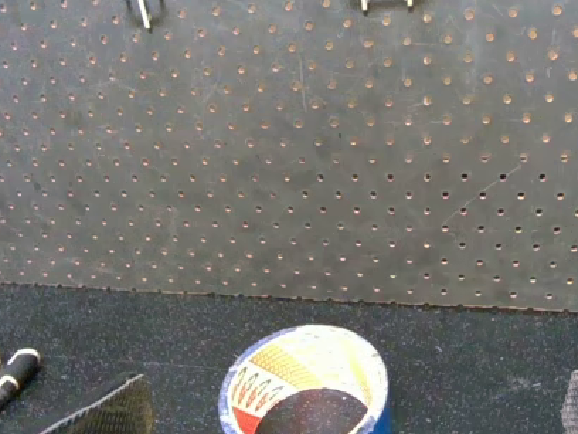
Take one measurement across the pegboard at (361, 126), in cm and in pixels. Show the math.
True size ≈ 20.9 cm
Edges: (361, 12), (361, 299)
Size in pixels = 299 − 12 = 287 px
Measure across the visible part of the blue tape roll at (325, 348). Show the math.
True size ≈ 8.3 cm
Edges: (218, 406), (388, 406)
Size in pixels = 388 − 218 = 170 px
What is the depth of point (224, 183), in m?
0.36
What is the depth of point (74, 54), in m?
0.34
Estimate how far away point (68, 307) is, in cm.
40.0
